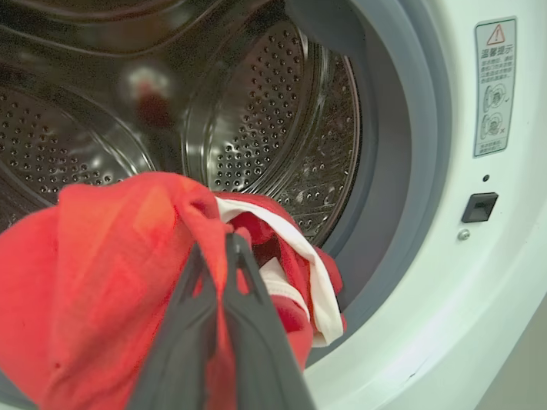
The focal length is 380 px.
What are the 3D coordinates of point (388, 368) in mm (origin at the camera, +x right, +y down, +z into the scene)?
(90, 129, 318)

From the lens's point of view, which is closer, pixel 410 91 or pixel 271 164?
pixel 410 91

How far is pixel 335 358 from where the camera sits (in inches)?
12.23

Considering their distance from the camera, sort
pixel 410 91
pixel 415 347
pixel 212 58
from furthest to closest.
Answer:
pixel 212 58 → pixel 415 347 → pixel 410 91

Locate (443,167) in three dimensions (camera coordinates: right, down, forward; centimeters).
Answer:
(9.9, -2.2, 23.2)

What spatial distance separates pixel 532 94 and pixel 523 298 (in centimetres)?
16.2

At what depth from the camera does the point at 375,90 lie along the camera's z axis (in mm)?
230

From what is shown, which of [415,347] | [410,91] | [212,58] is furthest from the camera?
[212,58]

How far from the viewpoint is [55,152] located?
1.467 ft

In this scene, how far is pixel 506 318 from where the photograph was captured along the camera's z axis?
315 mm

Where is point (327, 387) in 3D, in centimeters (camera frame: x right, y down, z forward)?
(4.3, 14.9, 32.5)

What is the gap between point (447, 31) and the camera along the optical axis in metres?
0.184

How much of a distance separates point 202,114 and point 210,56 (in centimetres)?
7.3

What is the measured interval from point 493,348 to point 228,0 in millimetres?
413

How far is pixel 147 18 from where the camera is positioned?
0.383 meters

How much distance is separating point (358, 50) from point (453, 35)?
50mm

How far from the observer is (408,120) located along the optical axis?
20.4 cm

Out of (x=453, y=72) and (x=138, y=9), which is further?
(x=138, y=9)

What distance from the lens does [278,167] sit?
55.2 centimetres

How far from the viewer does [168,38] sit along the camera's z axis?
1.315ft

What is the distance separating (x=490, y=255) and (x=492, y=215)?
0.104 feet

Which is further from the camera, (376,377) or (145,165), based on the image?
(145,165)

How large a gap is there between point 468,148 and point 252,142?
33.1 cm
